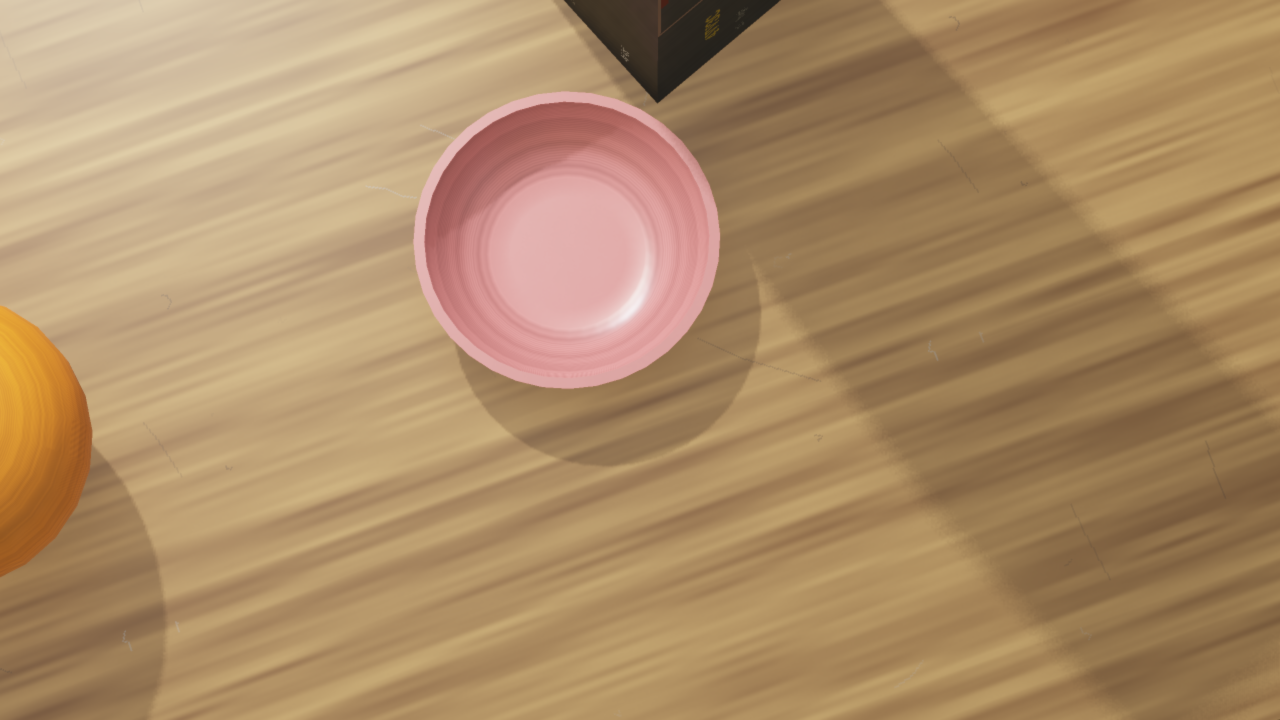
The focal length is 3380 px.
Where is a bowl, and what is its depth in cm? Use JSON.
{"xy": [566, 240], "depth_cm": 96.2}
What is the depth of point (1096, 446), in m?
0.953
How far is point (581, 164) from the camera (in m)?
0.966
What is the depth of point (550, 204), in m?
0.964
